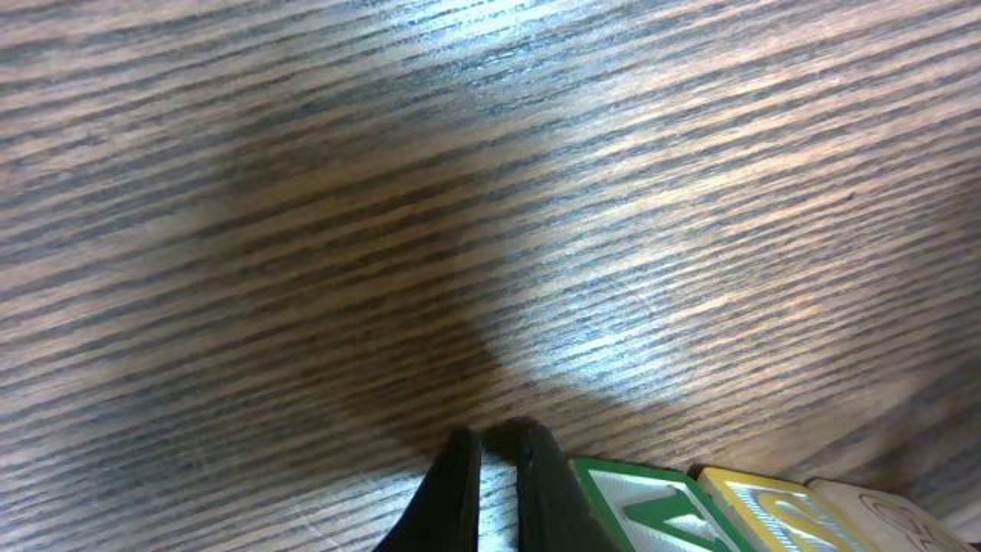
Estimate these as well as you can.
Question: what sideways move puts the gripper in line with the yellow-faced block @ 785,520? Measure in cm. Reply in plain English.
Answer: From here, 5.6 cm to the right.

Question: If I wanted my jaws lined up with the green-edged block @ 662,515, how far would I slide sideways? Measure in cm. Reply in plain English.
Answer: I'd say 3.1 cm to the right.

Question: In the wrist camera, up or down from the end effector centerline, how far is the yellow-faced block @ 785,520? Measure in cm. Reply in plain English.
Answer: I'd say 1.0 cm down.

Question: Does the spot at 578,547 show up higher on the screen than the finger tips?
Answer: No.

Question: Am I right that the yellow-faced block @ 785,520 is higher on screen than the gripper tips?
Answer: No.

